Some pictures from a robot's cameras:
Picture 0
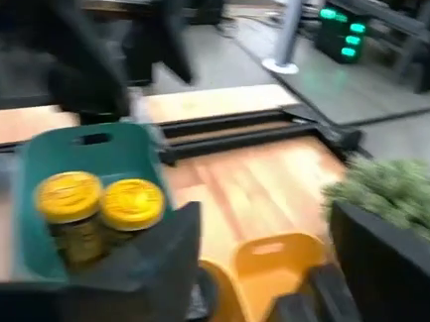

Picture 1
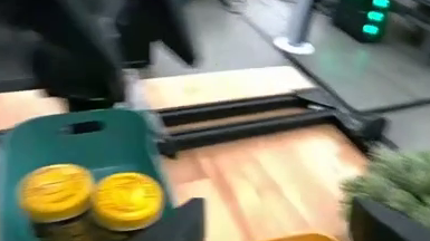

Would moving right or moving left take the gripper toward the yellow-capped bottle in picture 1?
Left.

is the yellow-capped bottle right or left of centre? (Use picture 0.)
Left.

